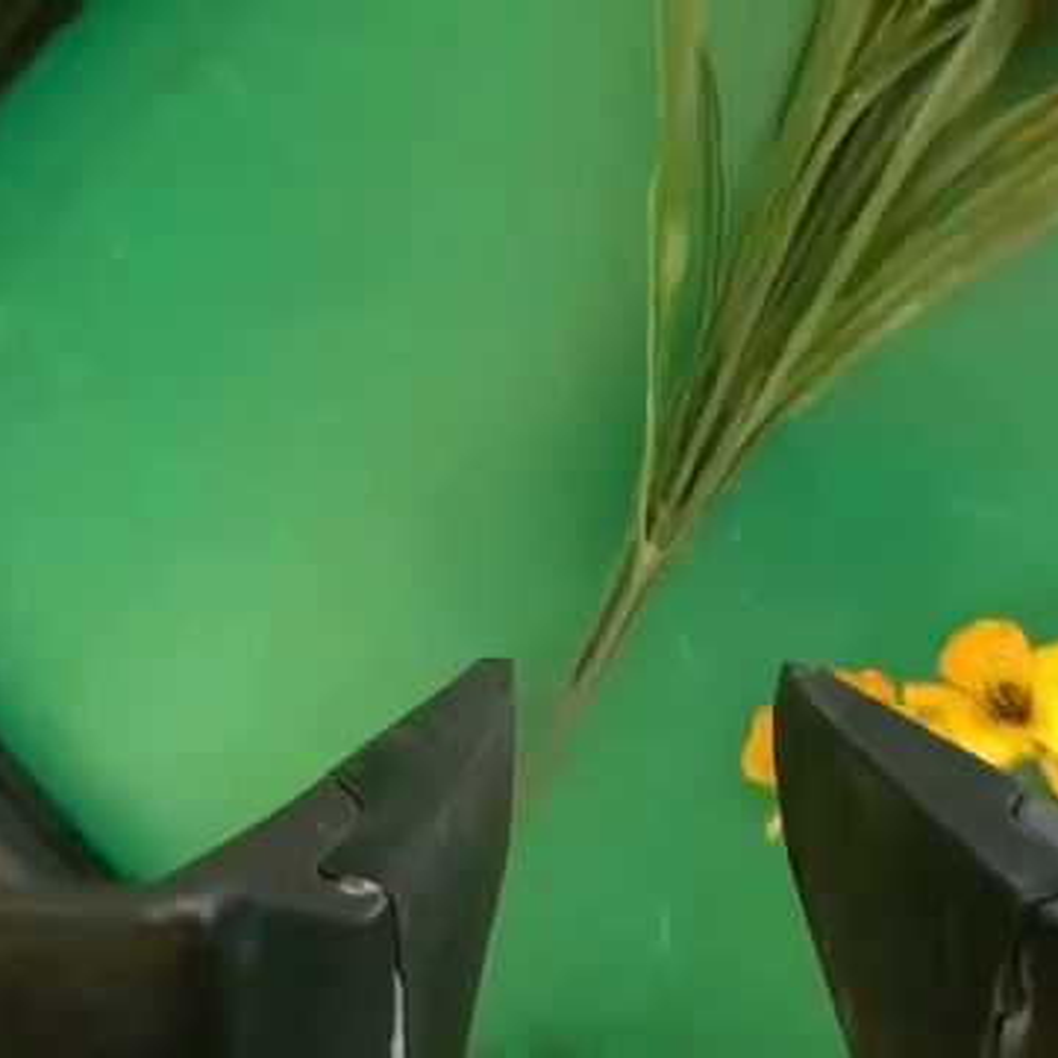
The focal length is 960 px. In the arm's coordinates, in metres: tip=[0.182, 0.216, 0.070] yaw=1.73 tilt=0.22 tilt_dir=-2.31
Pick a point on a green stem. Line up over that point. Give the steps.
Green stem: at (627, 574)
Where the gripper would land: (671, 565)
Error right in the image: about -0.009 m
Error up in the image: about -0.003 m
Image right, in the arm's axes = (cos(yaw), sin(yaw)) = (cos(1.73), sin(1.73)) = (-0.159, 0.987)
Image up, in the arm's axes = (-sin(yaw), cos(yaw)) = (-0.987, -0.159)
Move = error right * image right + error up * image up = -0.009 * (-0.159, 0.987) + (-0.003) * (-0.987, -0.159) = (0.004, -0.008) m
New position = tip + move = (0.182, 0.216) + (0.004, -0.008) = (0.186, 0.208) m
Distance to move = sqrt(0.004^2 + (-0.008)^2) = 0.009 m
Lined up to begin with (within 0.02 m)? 0.009 < 0.02, so yes
